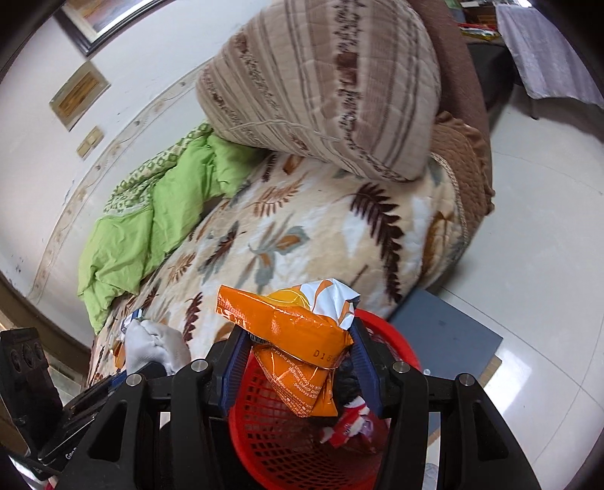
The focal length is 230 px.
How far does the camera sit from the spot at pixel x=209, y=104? Approx. 0.572 metres
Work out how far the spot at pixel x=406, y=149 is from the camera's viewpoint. Approx. 0.243 metres
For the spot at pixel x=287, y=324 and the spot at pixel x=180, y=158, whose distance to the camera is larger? The spot at pixel x=180, y=158
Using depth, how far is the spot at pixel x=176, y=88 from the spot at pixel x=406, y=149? Approx. 1.174 metres
